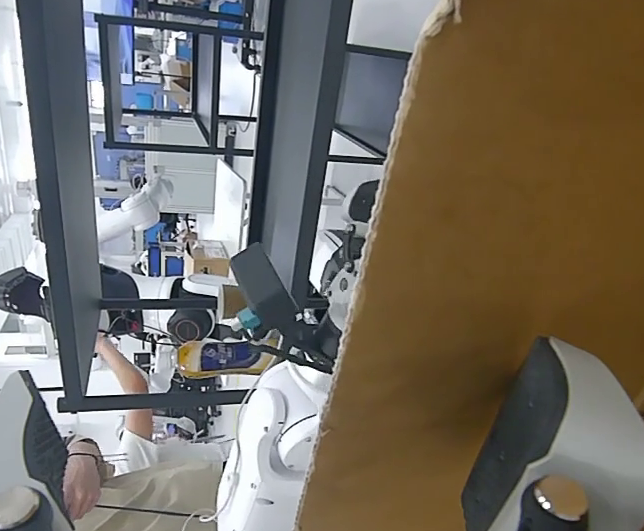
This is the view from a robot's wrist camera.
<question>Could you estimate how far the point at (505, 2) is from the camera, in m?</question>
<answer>The range from the camera to the point at (505, 2) is 0.083 m.</answer>
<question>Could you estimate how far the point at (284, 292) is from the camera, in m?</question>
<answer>The range from the camera to the point at (284, 292) is 0.357 m.</answer>
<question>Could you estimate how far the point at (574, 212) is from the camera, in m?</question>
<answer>The range from the camera to the point at (574, 212) is 0.107 m.</answer>
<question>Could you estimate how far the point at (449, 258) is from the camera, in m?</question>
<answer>The range from the camera to the point at (449, 258) is 0.103 m.</answer>
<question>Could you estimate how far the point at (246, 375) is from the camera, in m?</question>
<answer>The range from the camera to the point at (246, 375) is 0.745 m.</answer>
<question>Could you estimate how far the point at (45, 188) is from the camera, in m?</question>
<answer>The range from the camera to the point at (45, 188) is 0.588 m.</answer>
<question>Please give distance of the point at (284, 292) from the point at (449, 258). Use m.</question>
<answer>The distance separating the point at (284, 292) and the point at (449, 258) is roughly 0.261 m.</answer>
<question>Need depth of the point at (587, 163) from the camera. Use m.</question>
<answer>The distance from the camera to the point at (587, 163) is 0.102 m.</answer>
